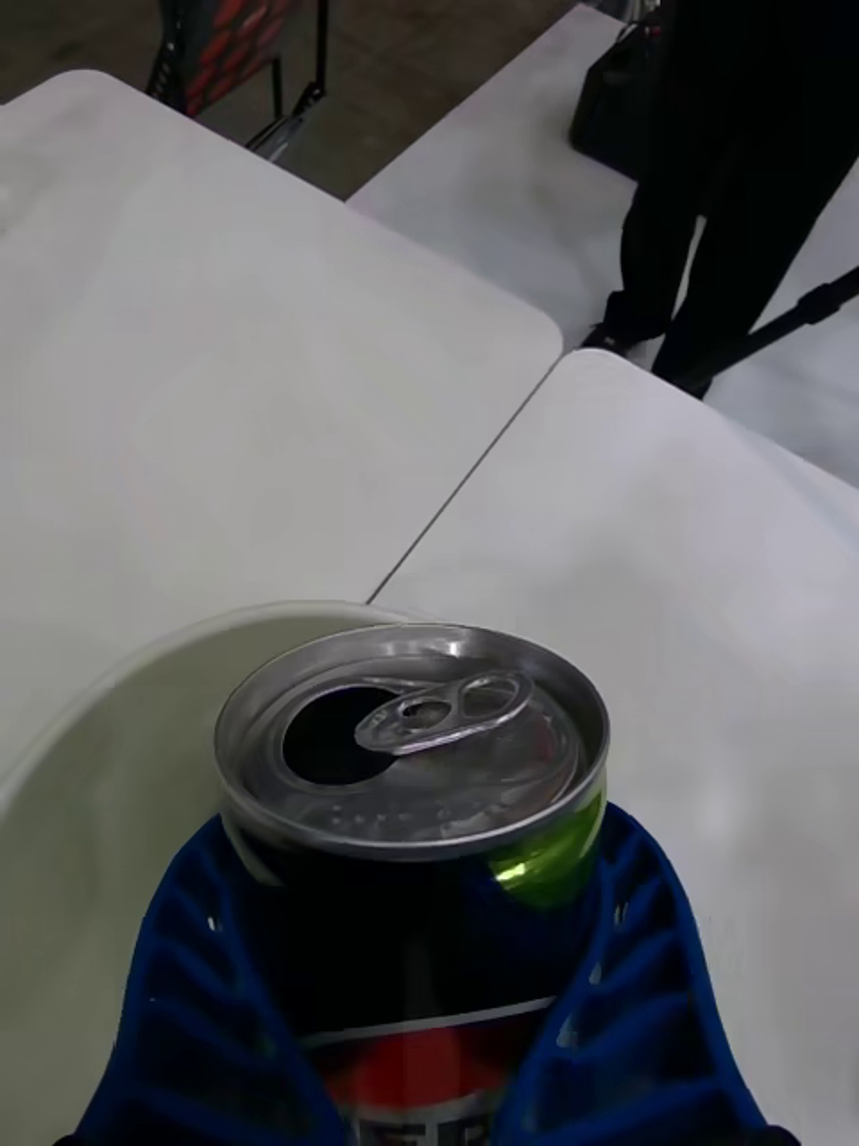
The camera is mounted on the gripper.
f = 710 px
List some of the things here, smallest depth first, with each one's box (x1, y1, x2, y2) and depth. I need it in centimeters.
red and black chair: [147, 0, 329, 161], 87.8 cm
black tripod: [675, 267, 859, 394], 112.8 cm
black bag: [569, 9, 666, 179], 194.6 cm

